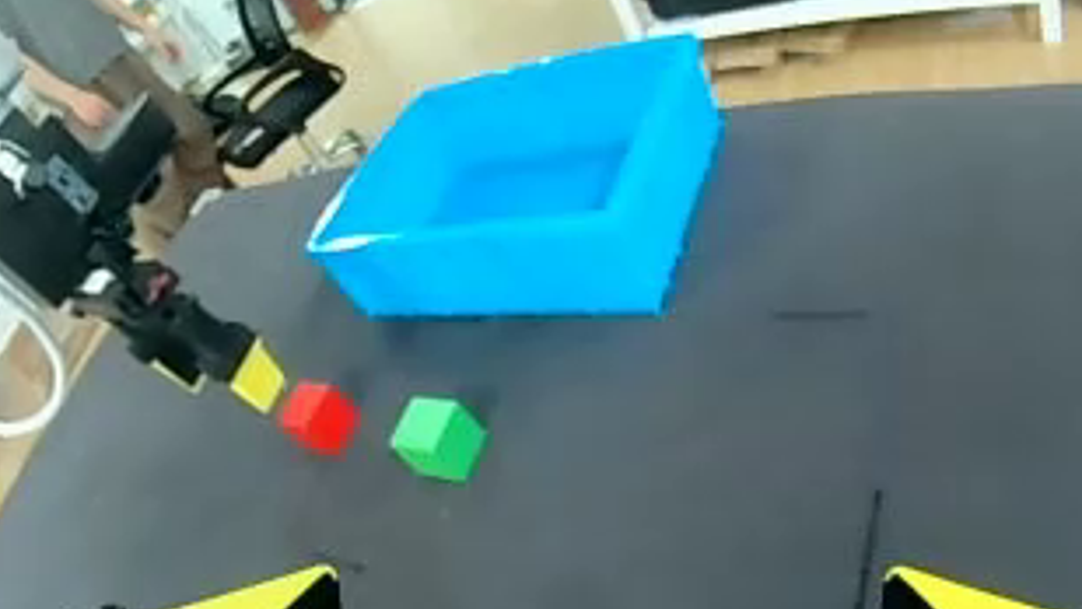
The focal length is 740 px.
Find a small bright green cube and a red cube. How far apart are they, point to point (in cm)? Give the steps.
Small bright green cube: at (439, 439), depth ~ 34.7 cm
Red cube: at (320, 418), depth ~ 40.2 cm
Offset in the image plane ~ 8.8 cm
Depth offset = 40.2 - 34.7 = 5.5 cm
Distance = sqrt(offset in the image plane**2 + depth offset**2) = sqrt(8.8**2 + 5.5**2) = 10.4 cm
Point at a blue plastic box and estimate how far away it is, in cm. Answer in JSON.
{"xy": [530, 190], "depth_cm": 50.4}
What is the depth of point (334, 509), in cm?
38.2
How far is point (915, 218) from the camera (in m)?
0.362
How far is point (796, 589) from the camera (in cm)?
26.4
